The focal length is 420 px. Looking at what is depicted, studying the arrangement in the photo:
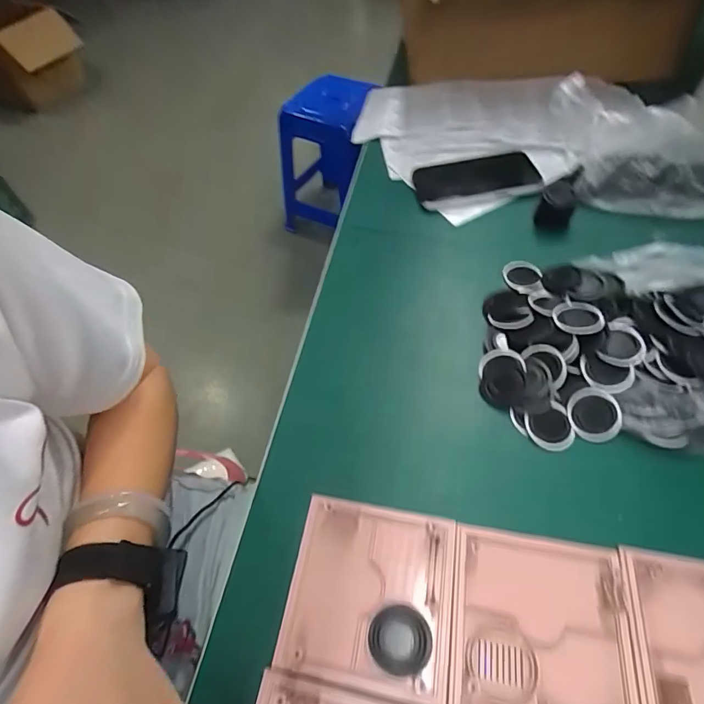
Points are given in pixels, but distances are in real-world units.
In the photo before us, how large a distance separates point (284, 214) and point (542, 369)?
1523 millimetres

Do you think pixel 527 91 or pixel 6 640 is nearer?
pixel 6 640

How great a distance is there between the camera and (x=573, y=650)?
26.2 centimetres

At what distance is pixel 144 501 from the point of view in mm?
284

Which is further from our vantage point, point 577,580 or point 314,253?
point 314,253

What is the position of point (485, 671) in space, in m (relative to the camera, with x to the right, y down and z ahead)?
(0.082, 0.196, 0.260)

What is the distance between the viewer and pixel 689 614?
0.268 metres

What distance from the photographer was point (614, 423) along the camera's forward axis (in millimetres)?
340

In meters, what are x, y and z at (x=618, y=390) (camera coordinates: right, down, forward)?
(0.217, 0.031, 0.344)

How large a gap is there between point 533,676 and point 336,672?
12.0cm

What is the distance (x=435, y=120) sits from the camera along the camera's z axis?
583mm

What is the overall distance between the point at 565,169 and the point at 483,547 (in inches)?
18.55

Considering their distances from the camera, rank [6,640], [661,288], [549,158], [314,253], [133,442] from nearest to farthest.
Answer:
[6,640]
[133,442]
[661,288]
[549,158]
[314,253]

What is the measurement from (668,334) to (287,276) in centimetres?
165.8

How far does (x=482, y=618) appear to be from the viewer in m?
0.275

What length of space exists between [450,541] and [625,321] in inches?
9.59

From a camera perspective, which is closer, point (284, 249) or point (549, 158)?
point (549, 158)

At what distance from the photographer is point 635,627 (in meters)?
0.267

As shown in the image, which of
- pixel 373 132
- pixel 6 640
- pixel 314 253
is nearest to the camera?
pixel 6 640

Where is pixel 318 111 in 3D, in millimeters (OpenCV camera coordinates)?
(-105, -748, 1318)

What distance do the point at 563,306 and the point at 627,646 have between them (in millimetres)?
260

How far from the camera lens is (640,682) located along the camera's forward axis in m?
0.252

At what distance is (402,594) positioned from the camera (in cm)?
28.5
